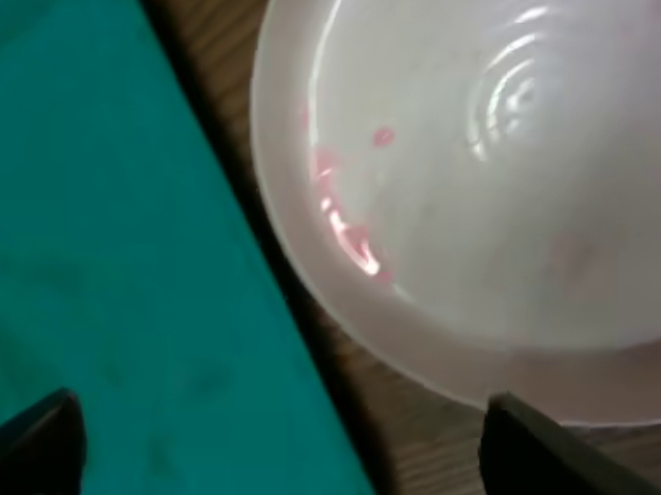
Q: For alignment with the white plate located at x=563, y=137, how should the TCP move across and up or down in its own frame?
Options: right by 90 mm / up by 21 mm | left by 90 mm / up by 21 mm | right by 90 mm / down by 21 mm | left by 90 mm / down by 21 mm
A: right by 90 mm / up by 21 mm
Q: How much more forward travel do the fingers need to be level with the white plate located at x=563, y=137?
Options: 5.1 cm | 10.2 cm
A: 10.2 cm
